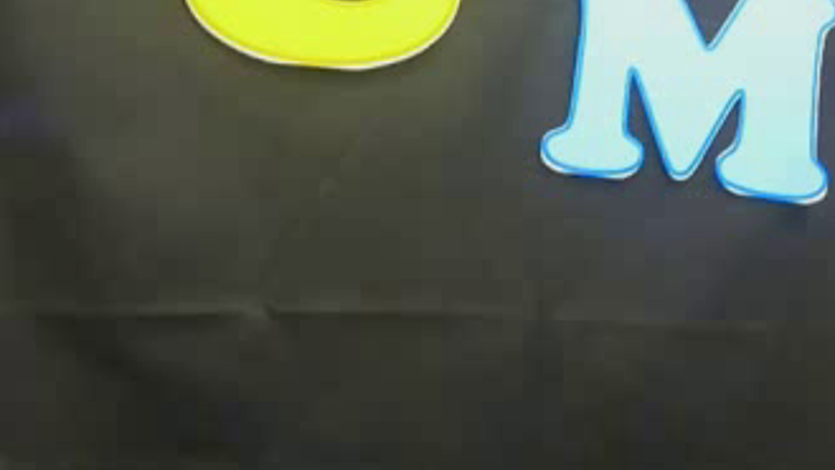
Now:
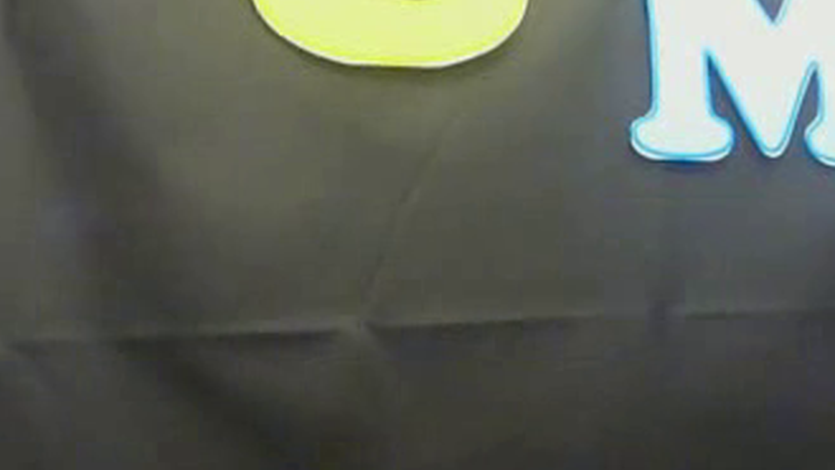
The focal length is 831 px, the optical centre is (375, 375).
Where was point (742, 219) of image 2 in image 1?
[638, 236]
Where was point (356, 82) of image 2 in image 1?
[278, 80]
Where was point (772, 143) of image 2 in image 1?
[681, 167]
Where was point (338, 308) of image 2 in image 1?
[237, 296]
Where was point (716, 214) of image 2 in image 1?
[614, 229]
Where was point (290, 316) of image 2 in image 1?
[192, 301]
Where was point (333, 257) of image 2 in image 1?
[236, 249]
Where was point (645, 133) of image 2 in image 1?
[556, 146]
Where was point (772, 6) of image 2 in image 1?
[710, 29]
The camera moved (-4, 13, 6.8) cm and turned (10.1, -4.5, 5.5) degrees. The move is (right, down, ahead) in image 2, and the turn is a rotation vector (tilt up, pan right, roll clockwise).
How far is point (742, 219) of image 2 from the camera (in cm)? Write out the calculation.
Same point in image 1: (638, 236)
Lens distortion: too large to triangulate
Depth by eye ~ 78.4 cm
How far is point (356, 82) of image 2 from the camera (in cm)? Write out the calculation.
Same point in image 1: (278, 80)
Lens distortion: too large to triangulate
Depth by eye ~ 70.6 cm
